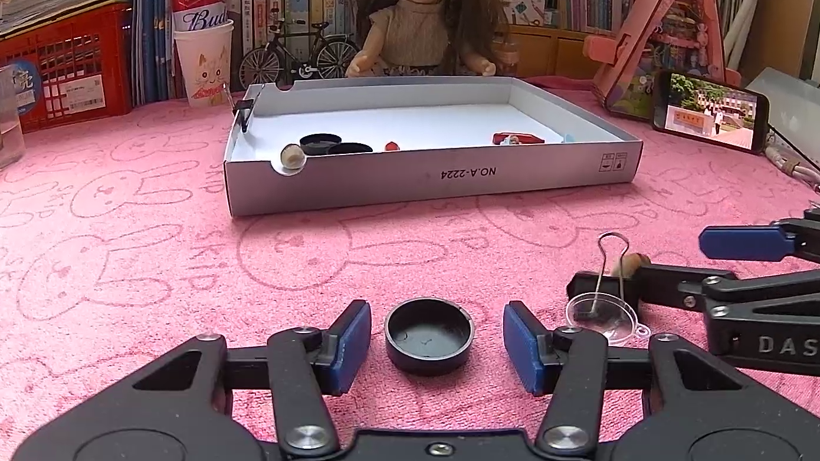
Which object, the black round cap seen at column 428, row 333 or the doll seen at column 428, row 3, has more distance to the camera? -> doll
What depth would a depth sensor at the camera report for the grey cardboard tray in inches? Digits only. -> 17
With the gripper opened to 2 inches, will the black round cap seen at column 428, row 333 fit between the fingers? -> yes
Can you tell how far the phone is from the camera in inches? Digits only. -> 19
